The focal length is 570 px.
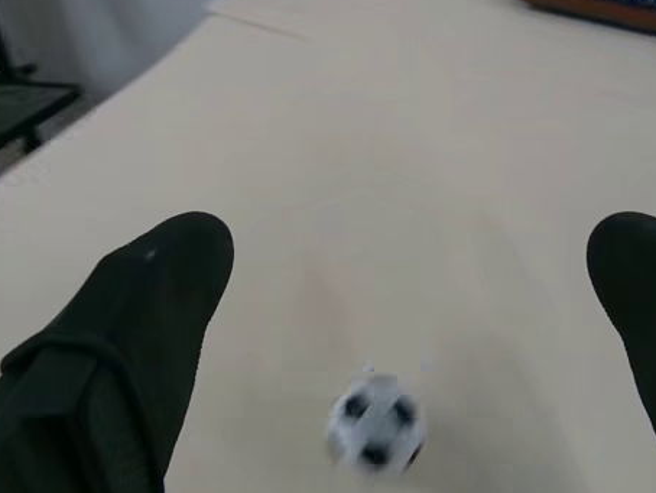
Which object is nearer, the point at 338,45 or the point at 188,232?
the point at 188,232

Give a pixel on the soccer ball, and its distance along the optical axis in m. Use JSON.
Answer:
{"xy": [374, 425], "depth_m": 0.146}

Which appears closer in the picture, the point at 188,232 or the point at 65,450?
the point at 65,450

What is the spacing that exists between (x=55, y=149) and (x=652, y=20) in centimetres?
37.0

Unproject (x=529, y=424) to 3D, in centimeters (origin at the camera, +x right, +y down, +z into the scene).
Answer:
(5.2, 4.6, 14.5)

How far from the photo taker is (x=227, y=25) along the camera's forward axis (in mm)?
360

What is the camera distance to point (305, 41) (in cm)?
34.3

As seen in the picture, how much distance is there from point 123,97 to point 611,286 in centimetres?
25.7

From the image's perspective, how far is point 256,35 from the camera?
1.143 ft

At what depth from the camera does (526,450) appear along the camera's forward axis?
0.141 metres

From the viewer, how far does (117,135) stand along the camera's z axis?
25.9 cm

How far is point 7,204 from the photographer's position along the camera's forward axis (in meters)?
0.222

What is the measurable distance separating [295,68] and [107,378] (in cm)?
27.1

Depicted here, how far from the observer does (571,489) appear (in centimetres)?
13.2

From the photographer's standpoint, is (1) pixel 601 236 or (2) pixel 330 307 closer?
(1) pixel 601 236

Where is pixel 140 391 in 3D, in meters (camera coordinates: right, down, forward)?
(-0.022, 0.017, 0.070)

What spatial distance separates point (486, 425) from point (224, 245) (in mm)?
85

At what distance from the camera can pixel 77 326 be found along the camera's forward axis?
0.068 meters
